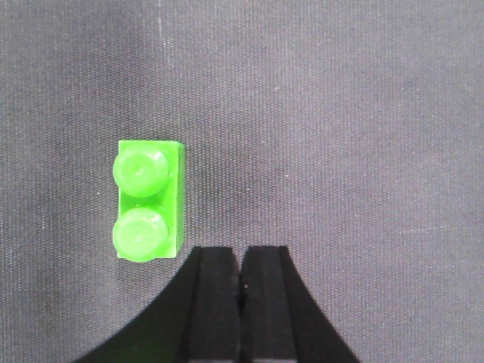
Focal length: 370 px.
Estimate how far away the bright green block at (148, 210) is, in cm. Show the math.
True size ≈ 5.8 cm
Opposite edges: (148, 260), (149, 141)
Apparent size = sqrt((149 - 148)^2 + (260 - 141)^2) = 119 px
Distance = focal length * true size / apparent size = 370 * 5.8 / 119 = 18.0 cm
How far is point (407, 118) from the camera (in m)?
0.23
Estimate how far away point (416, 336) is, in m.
0.23
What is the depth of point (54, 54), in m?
0.23
